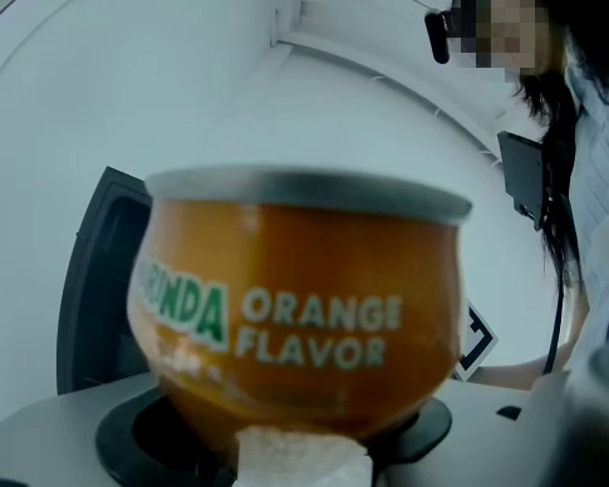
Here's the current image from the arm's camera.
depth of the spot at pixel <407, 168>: 1.120 m
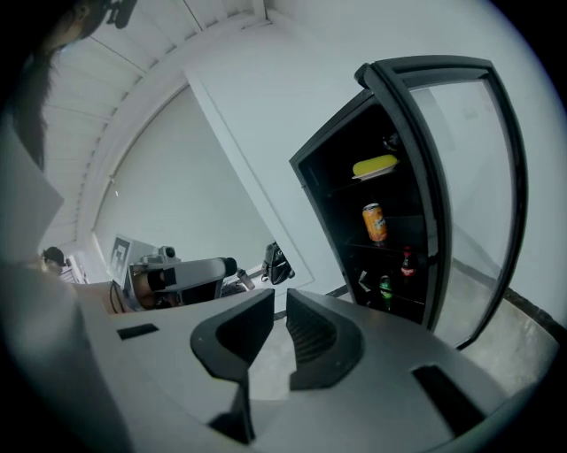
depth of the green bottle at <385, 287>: 0.533 m
